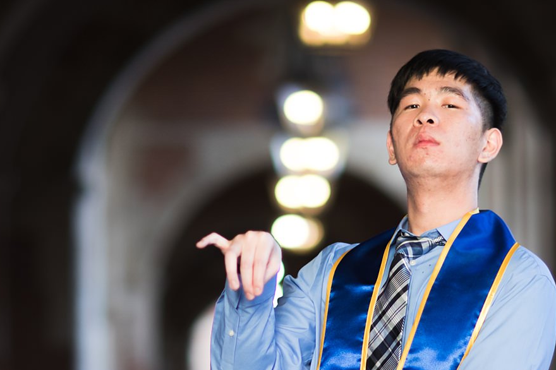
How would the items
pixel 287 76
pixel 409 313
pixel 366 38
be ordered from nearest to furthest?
pixel 409 313
pixel 366 38
pixel 287 76

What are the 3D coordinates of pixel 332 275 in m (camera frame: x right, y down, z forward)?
(0.09, 0.15, 2.61)

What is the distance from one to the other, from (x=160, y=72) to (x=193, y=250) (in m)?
9.59

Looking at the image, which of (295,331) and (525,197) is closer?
(295,331)

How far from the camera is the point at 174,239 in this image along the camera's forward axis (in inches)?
1097

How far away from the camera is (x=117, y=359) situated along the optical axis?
24.6 metres

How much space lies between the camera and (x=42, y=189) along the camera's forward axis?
48.0 ft

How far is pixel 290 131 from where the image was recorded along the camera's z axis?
16537mm

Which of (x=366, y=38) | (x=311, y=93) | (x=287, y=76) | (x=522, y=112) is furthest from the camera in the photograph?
(x=522, y=112)

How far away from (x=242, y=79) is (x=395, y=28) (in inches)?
102

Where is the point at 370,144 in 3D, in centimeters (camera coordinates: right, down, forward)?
(147, -64, 2463)

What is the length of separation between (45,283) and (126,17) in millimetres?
2677

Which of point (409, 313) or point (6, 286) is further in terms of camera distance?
point (6, 286)

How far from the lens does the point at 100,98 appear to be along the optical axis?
1483cm

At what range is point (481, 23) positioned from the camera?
13174 mm

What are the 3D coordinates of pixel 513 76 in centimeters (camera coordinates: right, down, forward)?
(195, -90, 1290)

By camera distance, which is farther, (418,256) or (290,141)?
(290,141)

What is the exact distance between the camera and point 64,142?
48.3 feet

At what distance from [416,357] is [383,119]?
21.3 metres

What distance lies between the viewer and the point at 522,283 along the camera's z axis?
2.42 metres

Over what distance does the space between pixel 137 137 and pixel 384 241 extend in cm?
2184

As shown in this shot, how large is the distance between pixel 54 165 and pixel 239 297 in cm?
1239

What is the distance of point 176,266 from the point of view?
113ft
